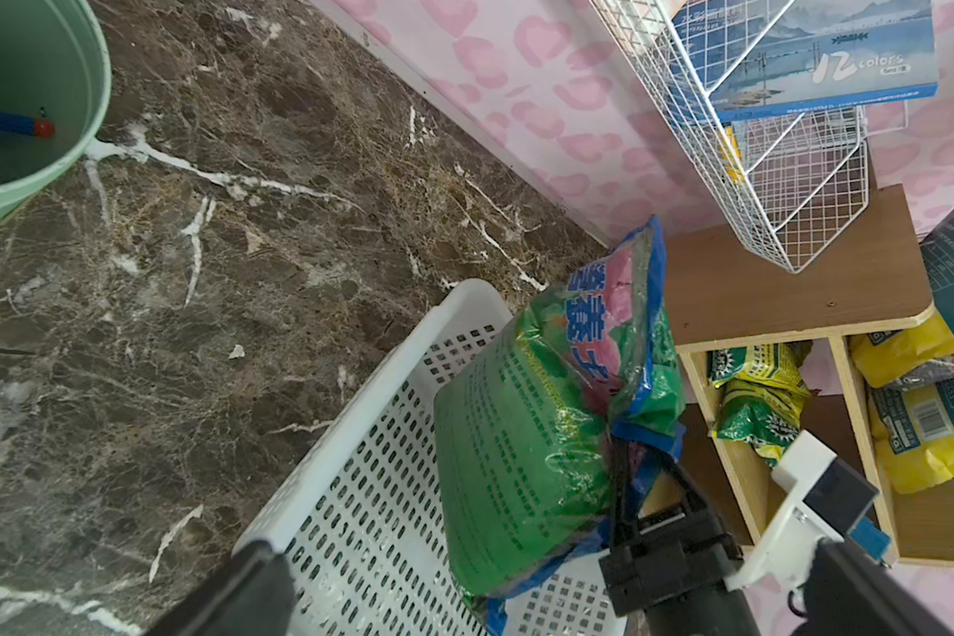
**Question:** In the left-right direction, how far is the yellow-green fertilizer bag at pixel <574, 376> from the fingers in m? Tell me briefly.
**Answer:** About 0.015m right.

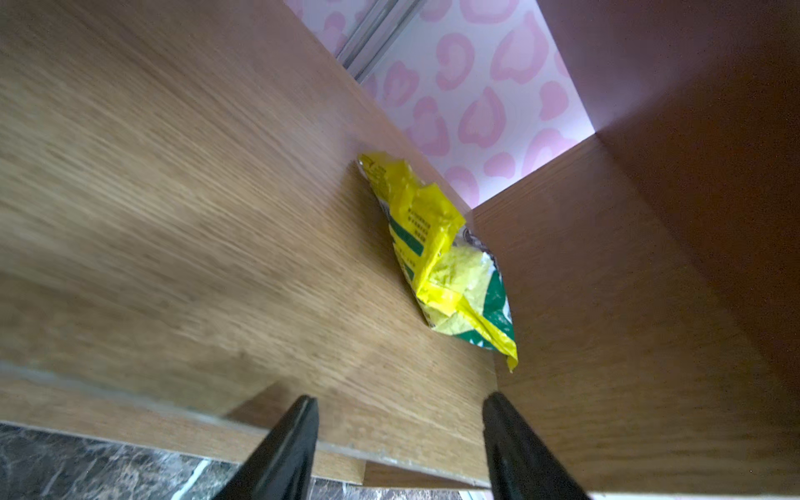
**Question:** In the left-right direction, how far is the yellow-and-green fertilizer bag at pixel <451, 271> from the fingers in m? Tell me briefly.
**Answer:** About 0.030m right.

